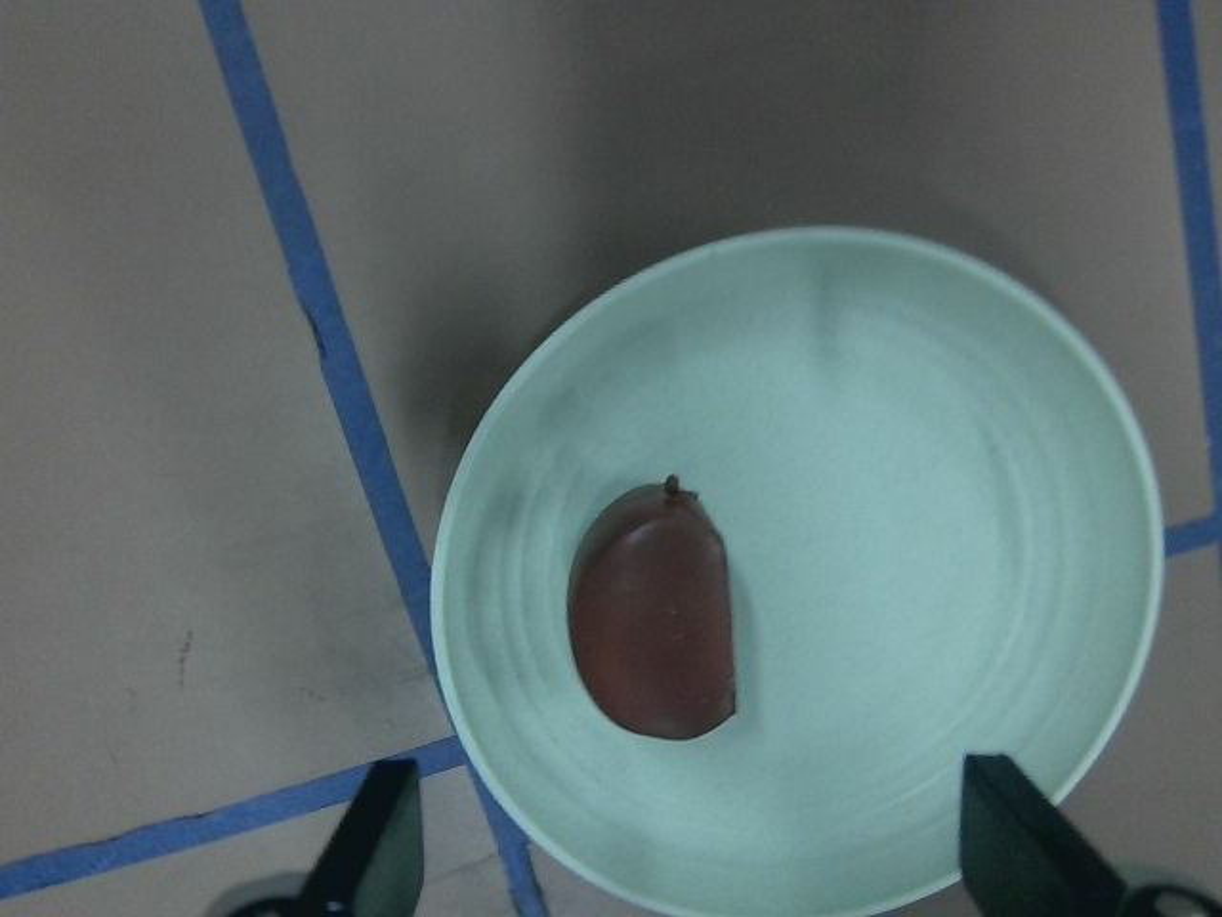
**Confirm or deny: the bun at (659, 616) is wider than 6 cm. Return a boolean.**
false

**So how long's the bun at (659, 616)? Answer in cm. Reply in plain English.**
At its longest, the bun at (659, 616) measures roughly 6.4 cm.

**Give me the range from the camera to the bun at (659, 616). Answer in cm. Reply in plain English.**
The range from the camera to the bun at (659, 616) is 21.4 cm.

